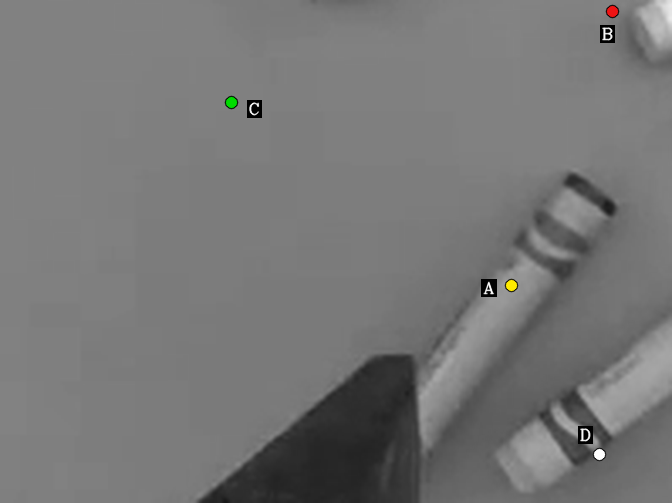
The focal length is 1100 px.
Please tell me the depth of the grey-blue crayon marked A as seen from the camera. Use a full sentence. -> The camera depth at the grey-blue crayon marked A is 14.9 cm.
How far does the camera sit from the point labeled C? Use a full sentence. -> The range from the camera to the point labeled C is 15.6 cm.
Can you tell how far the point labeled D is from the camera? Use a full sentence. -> Looking through the camera, the point labeled D is about 15.1 cm away.
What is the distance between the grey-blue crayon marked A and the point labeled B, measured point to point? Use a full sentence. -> The straight-line distance between the grey-blue crayon marked A and the point labeled B is 4.1 cm.
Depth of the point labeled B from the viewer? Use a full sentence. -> In camera coordinates, the point labeled B has a depth of 15.0 cm.
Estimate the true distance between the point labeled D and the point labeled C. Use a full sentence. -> The point labeled D and the point labeled C are 7.1 cm apart.
